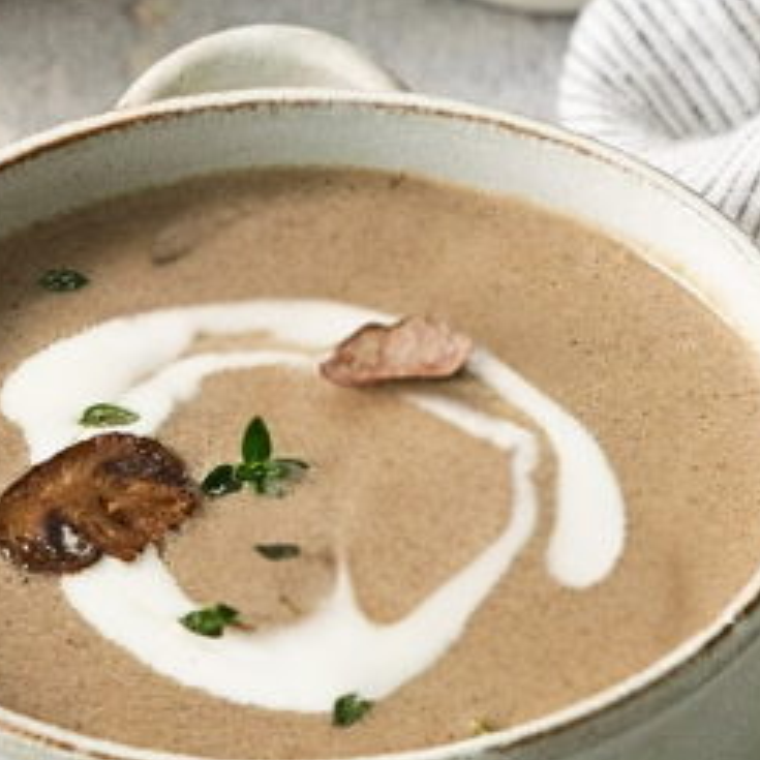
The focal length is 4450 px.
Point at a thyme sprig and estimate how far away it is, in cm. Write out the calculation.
Pixel: (255, 466)
Edges: (203, 485), (302, 460)
Apparent span = √((302 - 203)² + (485 - 460)²) = 102 px
Physical span ≈ 1.3 cm
Depth = focal length · physical span / apparent span = 4450 · 1.3 / 102 = 56.7 cm
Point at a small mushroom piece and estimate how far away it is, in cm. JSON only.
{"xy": [94, 504], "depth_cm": 54.8}
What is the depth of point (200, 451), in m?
0.560
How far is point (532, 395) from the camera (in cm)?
56.8
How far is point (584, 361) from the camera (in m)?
0.573
